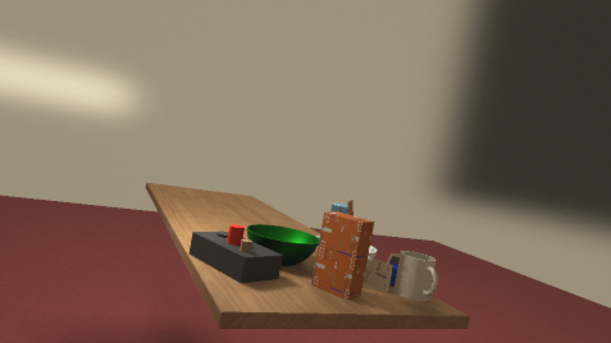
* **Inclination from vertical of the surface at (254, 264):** 1 degree
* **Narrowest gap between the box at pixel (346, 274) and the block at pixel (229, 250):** 7.3 cm
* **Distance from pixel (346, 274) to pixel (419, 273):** 19.5 cm
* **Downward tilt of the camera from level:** 2 degrees
